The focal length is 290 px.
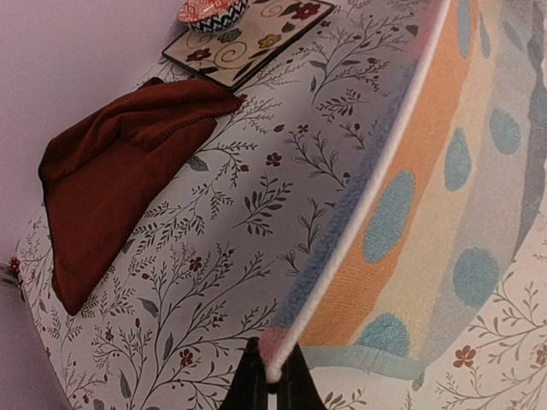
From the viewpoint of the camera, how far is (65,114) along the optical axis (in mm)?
370

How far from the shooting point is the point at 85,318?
283mm

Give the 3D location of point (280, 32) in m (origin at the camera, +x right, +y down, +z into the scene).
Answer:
(0.013, -0.236, 0.361)

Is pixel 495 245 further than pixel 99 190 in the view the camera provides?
No

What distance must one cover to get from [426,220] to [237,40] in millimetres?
352

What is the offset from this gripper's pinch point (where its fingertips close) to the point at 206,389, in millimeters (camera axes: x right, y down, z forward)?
(-57, 114, 122)

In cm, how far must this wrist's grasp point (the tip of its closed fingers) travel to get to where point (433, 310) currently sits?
16.1

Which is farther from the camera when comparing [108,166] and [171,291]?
[108,166]

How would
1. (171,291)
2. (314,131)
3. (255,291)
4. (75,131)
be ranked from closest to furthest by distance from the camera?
(255,291) < (171,291) < (314,131) < (75,131)

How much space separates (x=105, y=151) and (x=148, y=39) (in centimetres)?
20.2

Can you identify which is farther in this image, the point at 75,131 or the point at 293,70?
the point at 75,131

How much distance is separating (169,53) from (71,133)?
0.671 ft

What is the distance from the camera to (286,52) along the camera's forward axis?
1.158 ft

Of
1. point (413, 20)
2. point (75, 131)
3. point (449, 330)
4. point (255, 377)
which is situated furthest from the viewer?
point (75, 131)

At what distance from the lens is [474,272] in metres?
0.190

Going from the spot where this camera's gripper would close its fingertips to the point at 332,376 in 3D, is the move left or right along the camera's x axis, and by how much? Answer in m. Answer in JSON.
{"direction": "right", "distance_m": 0.047}

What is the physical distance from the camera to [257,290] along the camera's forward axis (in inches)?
9.48

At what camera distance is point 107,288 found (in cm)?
29.0

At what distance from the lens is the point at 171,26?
42.1 cm

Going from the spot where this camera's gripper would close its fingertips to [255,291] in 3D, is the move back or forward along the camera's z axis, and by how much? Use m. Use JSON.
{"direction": "forward", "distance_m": 0.147}

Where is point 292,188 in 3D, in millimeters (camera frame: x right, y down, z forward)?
(20, -12, 270)

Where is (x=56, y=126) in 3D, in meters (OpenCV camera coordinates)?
(-0.342, -0.118, 0.369)

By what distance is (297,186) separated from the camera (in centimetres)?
26.9

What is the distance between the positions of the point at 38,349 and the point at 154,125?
0.366 m

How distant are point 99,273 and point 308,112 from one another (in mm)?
300

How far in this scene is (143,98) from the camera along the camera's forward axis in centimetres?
34.9

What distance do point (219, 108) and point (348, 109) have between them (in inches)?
5.90
